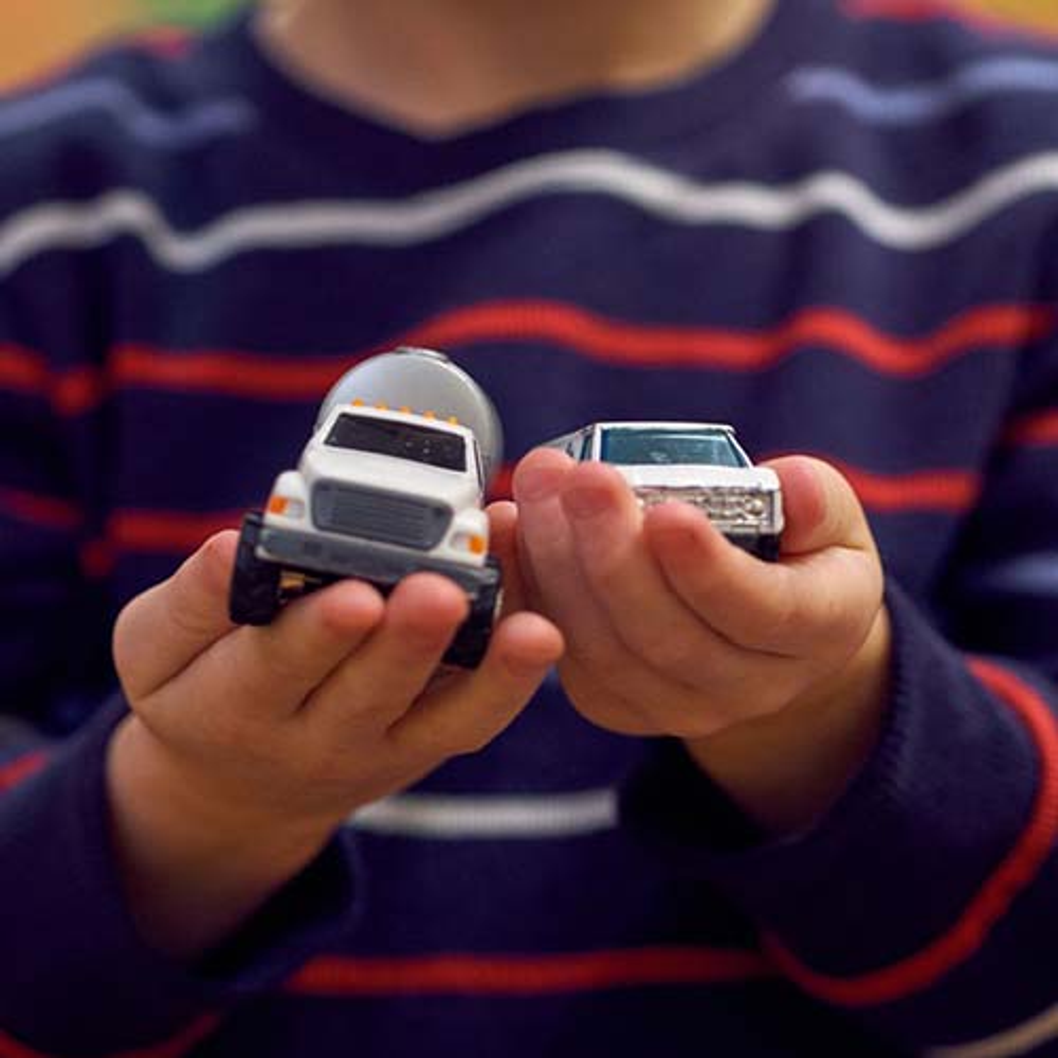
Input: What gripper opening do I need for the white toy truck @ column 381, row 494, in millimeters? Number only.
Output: 28
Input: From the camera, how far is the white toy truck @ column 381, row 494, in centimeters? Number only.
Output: 26.1
